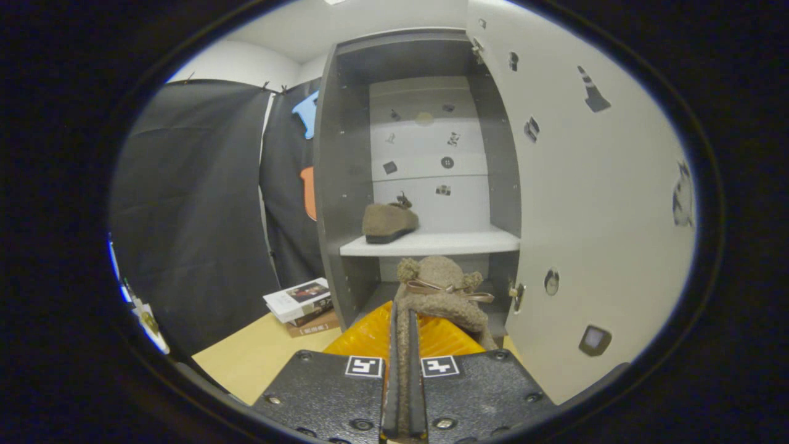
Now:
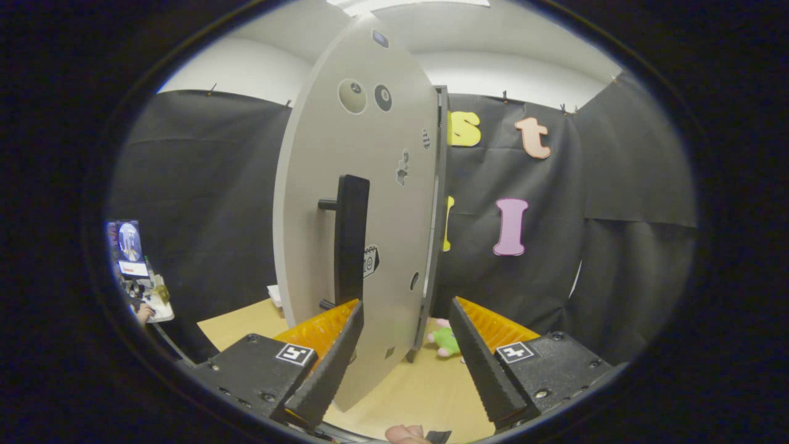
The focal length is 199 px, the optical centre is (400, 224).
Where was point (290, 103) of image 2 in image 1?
[270, 84]
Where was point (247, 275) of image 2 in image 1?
[236, 288]
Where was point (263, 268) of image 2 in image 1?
[254, 276]
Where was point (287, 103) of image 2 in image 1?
[265, 85]
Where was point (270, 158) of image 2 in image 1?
[248, 141]
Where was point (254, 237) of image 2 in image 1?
[237, 237]
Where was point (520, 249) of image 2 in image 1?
hidden
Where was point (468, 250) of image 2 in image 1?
hidden
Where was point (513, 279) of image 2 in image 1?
hidden
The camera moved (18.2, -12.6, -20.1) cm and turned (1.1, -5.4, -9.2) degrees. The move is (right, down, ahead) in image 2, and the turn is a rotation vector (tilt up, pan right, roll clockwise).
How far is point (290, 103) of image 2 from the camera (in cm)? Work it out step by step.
In image 1: (270, 84)
Lens distortion: too large to triangulate
Depth ≈ 103.6 cm
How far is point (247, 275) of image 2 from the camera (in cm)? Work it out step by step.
In image 1: (236, 288)
Lens distortion: too large to triangulate
Depth ≈ 94.6 cm
